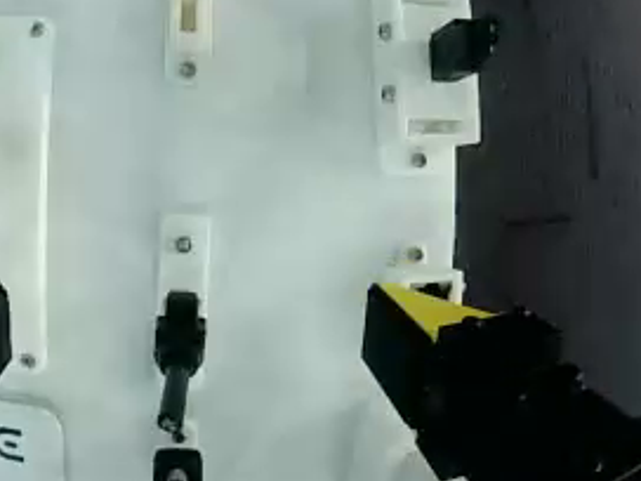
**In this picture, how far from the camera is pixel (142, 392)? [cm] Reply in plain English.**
It's roughly 15.8 centimeters from the lens.

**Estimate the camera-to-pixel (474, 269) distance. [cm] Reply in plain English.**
That's 19.2 centimeters.

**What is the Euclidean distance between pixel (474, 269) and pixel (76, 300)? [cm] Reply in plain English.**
About 14.5 centimeters.

